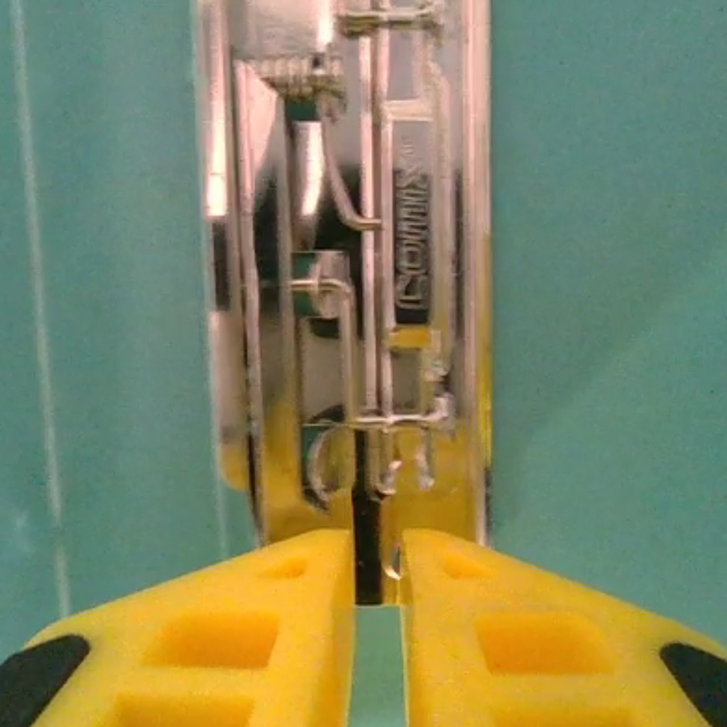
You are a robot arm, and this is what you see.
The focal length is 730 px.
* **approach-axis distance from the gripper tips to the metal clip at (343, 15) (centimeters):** 2
